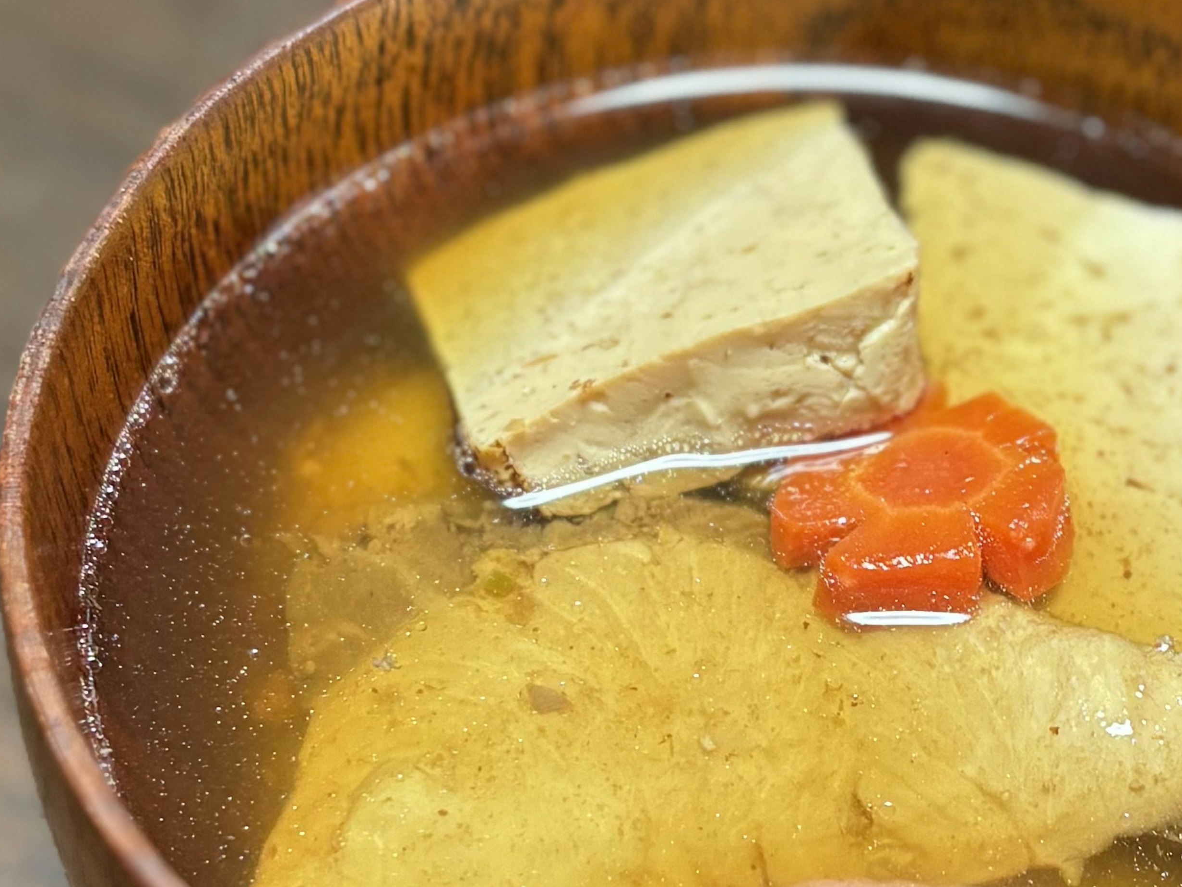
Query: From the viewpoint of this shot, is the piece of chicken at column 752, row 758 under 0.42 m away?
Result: yes
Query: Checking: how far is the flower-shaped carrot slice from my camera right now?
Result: around 0.256 m
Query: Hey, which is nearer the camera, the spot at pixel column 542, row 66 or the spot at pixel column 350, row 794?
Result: the spot at pixel column 350, row 794
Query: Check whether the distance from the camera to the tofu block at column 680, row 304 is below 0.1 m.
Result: no
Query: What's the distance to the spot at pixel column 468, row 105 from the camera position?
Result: around 0.294 m
